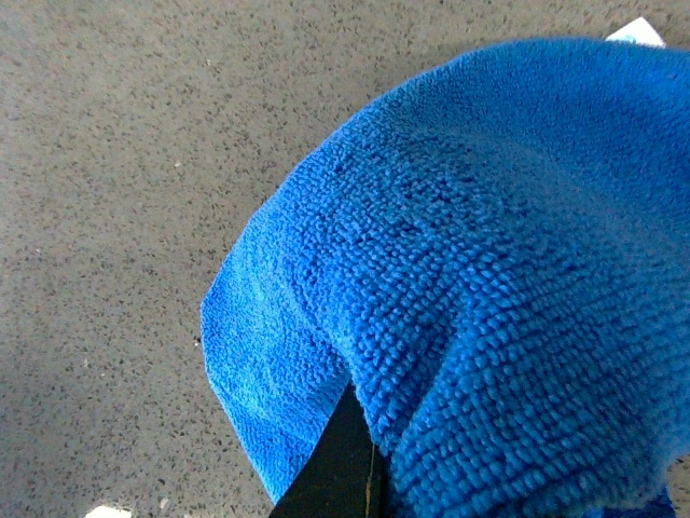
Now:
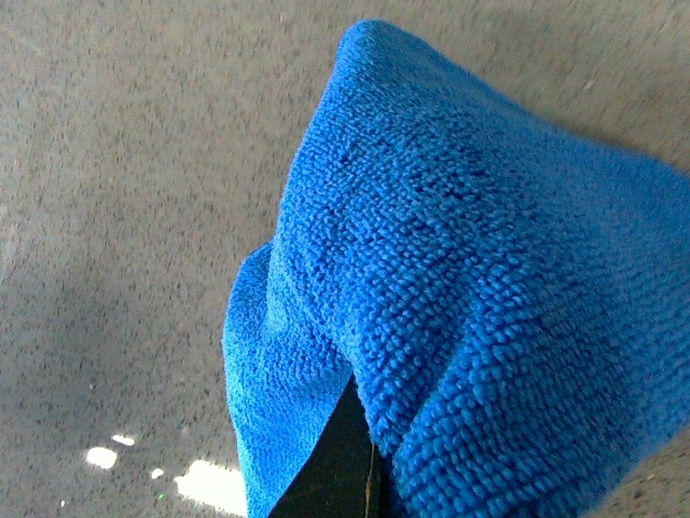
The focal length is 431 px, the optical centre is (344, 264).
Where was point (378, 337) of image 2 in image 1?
moved
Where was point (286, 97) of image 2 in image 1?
[221, 144]
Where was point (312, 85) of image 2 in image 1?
[247, 130]
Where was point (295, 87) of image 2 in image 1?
[230, 133]
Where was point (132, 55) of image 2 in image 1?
[53, 114]
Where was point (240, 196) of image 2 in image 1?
[181, 256]
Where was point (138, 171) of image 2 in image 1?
[68, 238]
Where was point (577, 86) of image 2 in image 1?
hidden
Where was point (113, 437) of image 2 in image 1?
out of view
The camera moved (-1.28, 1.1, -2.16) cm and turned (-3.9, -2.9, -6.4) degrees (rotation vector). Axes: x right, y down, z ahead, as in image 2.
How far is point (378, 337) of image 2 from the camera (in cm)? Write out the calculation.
Same point in image 1: it moved, so can't triangulate
Depth ≈ 6.6 cm
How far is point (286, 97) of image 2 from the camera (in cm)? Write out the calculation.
Same point in image 1: (221, 144)
Lens distortion: small
Without the rotation = (221, 144) rotated by (3.9, 2.9, 6.4) degrees = (258, 101)
Disparity in x = 258 − 286 = -28 px
Pixels from centre = 258 − 344 = -86 px
Depth = (focal length × move right − pixels from centre × move ahead) / disparity = (431 × (-1.28) − (-86) × (-2.16)) / (-28) = (-551.68 − 185.76) / (-28) = -737.44 / (-28) = 26.3 cm
